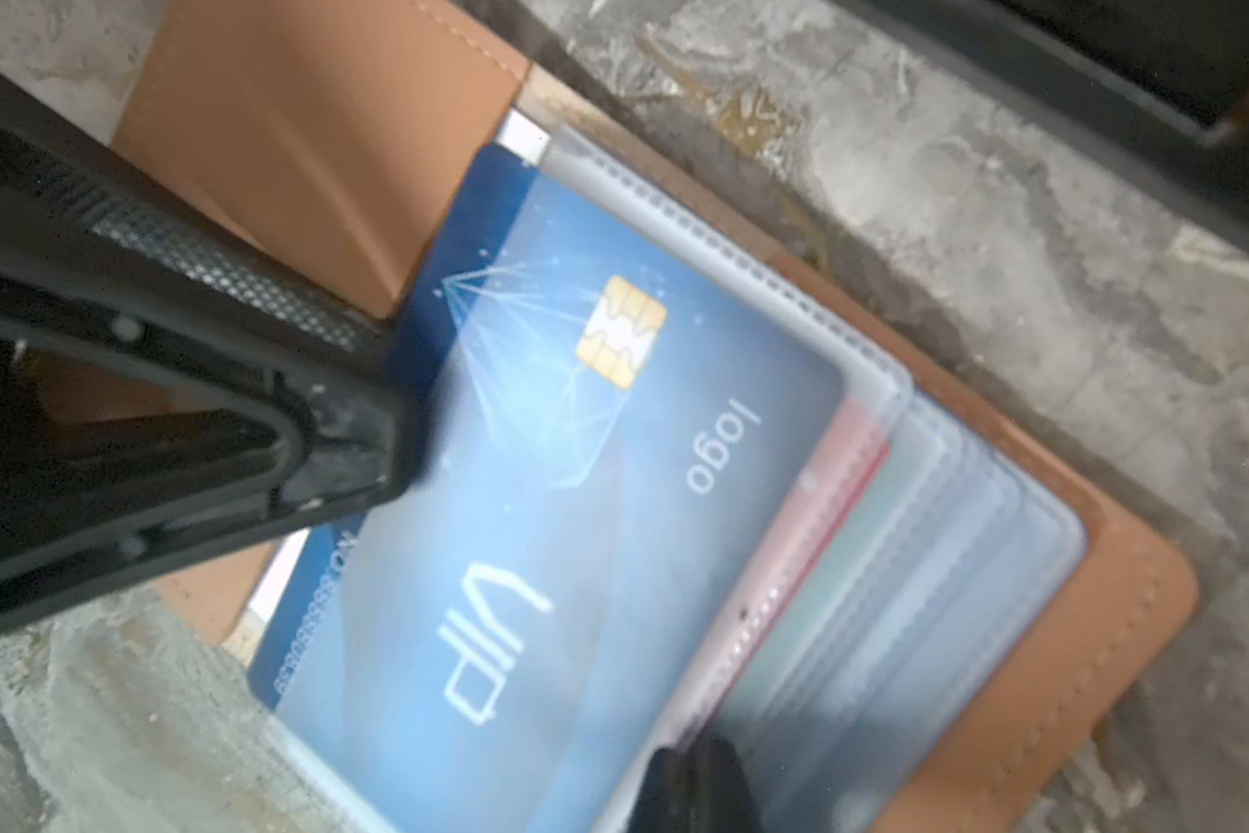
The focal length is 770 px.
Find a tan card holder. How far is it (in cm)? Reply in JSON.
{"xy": [321, 96], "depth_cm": 11.3}
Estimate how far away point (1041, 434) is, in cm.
9.0
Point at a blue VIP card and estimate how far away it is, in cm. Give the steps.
Location: (489, 628)
Edge pixels: (363, 797), (672, 258)
Apparent span = sqrt((672 - 363)^2 + (797 - 258)^2) = 621 px
Actual span ≈ 8.4 cm
Distance from the camera = focal length * actual span / apparent span = 770 * 8.4 / 621 = 10.4 cm
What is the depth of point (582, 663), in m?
0.098
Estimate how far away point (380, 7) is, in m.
0.110
